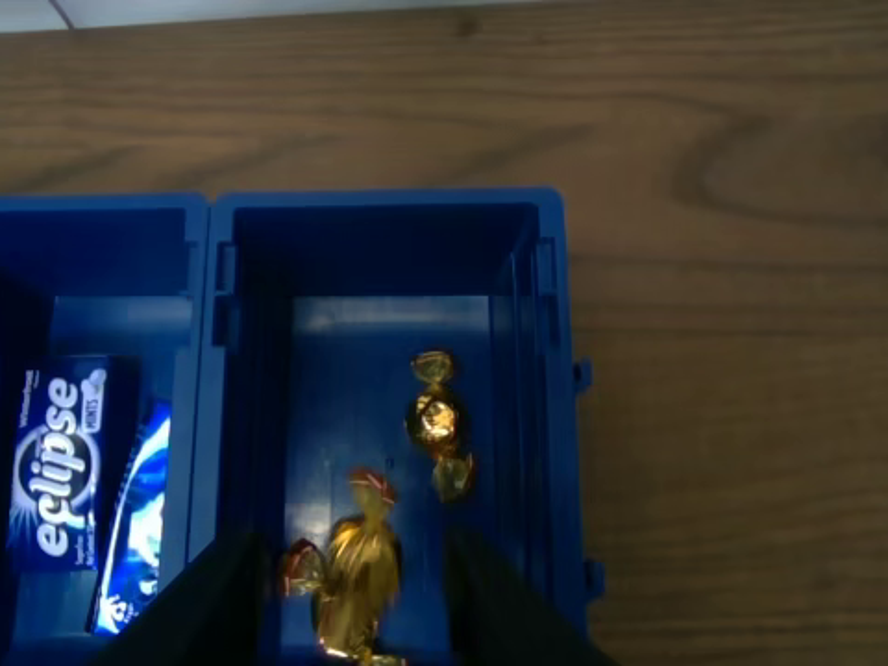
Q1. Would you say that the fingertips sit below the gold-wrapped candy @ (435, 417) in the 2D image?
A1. Yes.

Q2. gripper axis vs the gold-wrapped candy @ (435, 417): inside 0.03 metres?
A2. No.

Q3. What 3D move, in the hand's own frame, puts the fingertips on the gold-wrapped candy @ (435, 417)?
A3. Right by 1.0 inches, then down by 2.3 inches, then forward by 4.4 inches.

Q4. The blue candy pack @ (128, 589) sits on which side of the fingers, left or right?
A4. Left.

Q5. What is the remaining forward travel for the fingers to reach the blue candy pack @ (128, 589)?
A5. Around 2.5 inches.

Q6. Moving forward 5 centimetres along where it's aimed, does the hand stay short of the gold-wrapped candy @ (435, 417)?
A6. Yes.

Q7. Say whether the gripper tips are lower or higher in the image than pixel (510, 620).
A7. Higher.

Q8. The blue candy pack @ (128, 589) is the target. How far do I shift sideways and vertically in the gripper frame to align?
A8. Left by 3.1 inches, then down by 3.7 inches.

